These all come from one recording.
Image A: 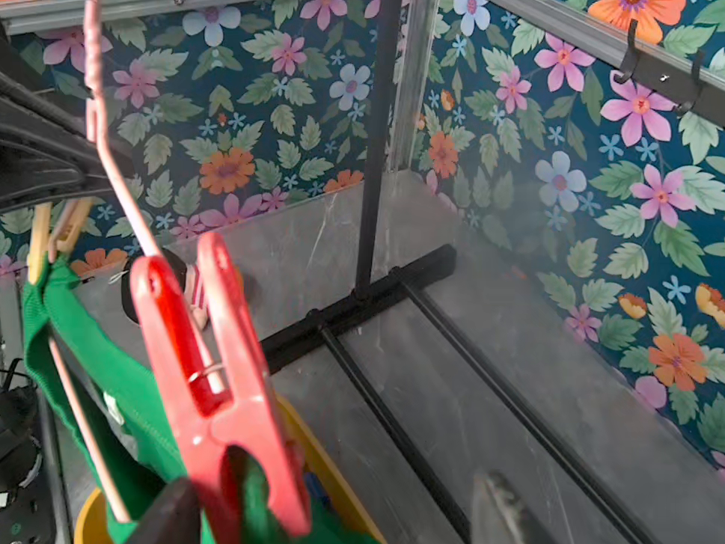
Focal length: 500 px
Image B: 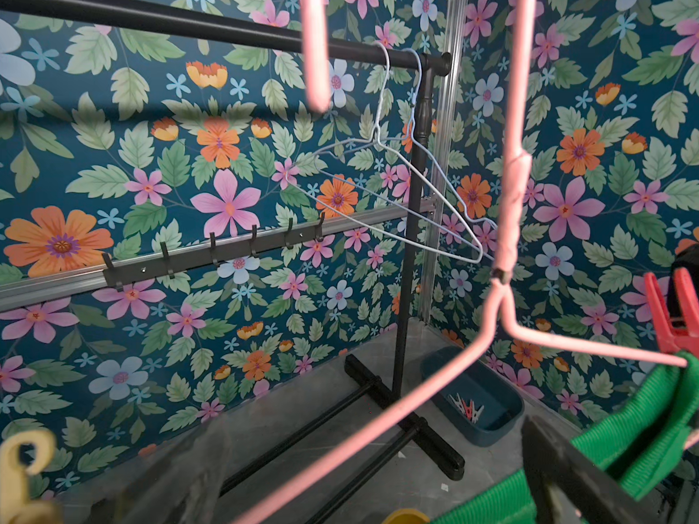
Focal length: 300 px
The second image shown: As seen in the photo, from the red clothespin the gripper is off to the left.
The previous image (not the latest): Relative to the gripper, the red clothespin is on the left.
